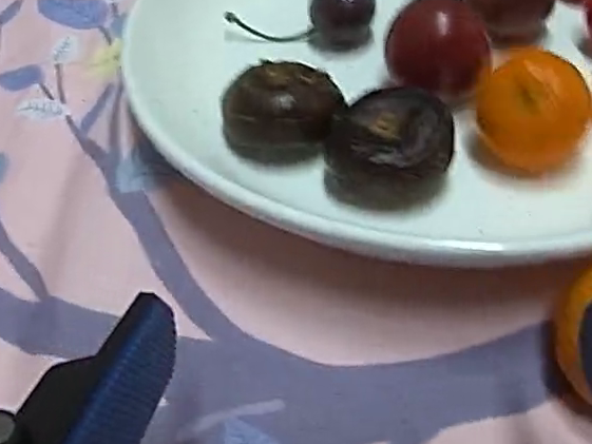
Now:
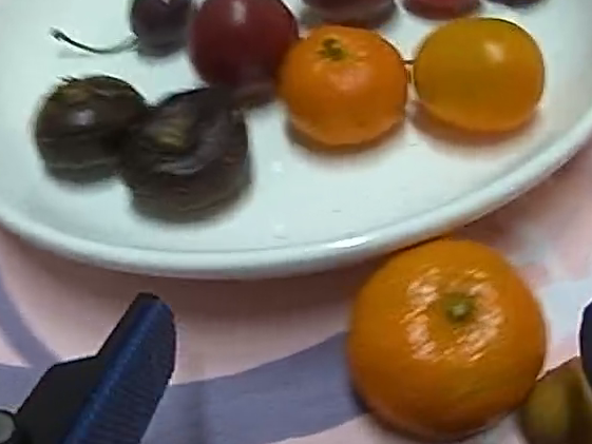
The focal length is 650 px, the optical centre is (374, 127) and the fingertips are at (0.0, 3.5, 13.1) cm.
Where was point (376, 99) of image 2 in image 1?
[566, 118]
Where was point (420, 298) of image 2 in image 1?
out of view
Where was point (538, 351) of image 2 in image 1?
out of view
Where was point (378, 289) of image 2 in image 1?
out of view
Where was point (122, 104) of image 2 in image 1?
[319, 93]
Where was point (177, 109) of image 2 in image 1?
[384, 104]
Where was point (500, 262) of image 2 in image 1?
out of view
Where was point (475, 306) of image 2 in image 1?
out of view
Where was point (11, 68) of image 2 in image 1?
[184, 43]
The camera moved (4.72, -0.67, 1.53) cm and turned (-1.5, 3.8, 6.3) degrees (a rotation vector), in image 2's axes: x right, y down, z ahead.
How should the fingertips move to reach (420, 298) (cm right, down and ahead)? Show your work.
In image 1: out of view, so can't triangulate
Depth by eye: about 13.2 cm
Right of the camera = (x - centre x) * depth / focal length = (420 - 374) * 13.2 / 650 = 0.9 cm
Down from the camera = (y - centre y) * depth / focal length = (298 - 127) * 13.2 / 650 = 3.5 cm
From the fingertips = (right, down, depth) - fingertips = (0.9, 3.5, 13.2) - (0.0, 3.5, 13.1) = (0.9, 0.0, 0.1) cm
Is that point where the fingertips would close? yes
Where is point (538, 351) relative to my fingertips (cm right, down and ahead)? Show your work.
In image 1: out of view, so can't triangulate
Depth by eye: about 13.2 cm
Right of the camera: about 3.6 cm
Down from the camera: about 4.9 cm
From the fingertips = (right, down, depth) - fingertips = (3.6, 4.9, 13.2) - (0.0, 3.5, 13.1) = (3.6, 1.4, 0.1) cm
Is that point where the fingertips would close? maybe
